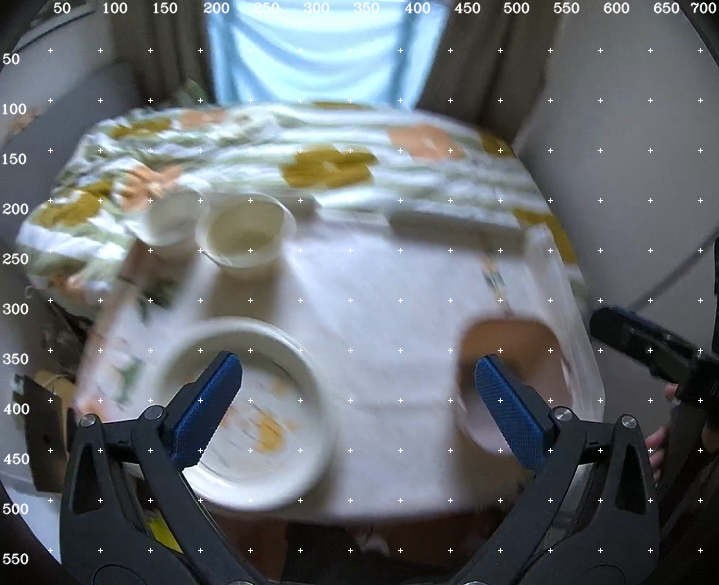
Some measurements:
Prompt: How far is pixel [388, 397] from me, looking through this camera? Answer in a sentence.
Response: Pixel [388, 397] is at a depth of 27.0 cm.

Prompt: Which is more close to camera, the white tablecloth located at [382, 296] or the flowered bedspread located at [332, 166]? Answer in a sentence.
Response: In the comparison between the white tablecloth located at [382, 296] and the flowered bedspread located at [332, 166], the closer to the camera is the white tablecloth.

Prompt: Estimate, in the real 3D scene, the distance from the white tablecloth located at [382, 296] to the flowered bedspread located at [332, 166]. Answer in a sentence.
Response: As the crow flies, the white tablecloth located at [382, 296] to the flowered bedspread located at [332, 166] is 58.9 cm.

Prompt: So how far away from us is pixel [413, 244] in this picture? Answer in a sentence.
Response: Measured from the camera, pixel [413, 244] is 40.1 cm away.

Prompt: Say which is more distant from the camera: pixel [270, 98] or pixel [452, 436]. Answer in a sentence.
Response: Between pixel [270, 98] and pixel [452, 436], the object deeper in the scene is pixel [270, 98].

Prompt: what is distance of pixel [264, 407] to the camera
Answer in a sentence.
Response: From the viewpoint of this photo, pixel [264, 407] is 23.3 cm away.

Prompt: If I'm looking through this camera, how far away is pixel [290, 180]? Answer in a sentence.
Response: The distance from the camera to pixel [290, 180] is 73.9 cm.

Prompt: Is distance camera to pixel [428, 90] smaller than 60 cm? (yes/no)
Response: no

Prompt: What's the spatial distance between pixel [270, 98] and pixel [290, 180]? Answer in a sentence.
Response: Between pixel [270, 98] and pixel [290, 180], the distance is 93.3 cm.

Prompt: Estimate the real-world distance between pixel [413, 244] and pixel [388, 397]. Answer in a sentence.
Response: The estimated distance from pixel [388, 397] to pixel [413, 244] is 22.2 cm.

